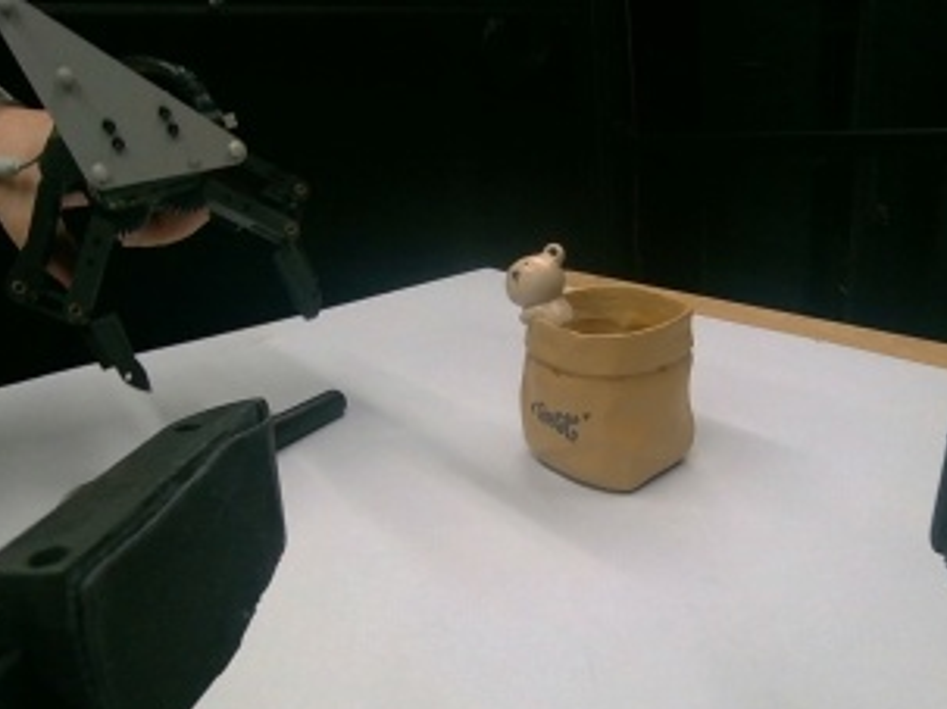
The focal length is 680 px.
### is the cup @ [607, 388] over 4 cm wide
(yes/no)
yes

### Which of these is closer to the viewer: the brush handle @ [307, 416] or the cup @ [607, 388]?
the cup

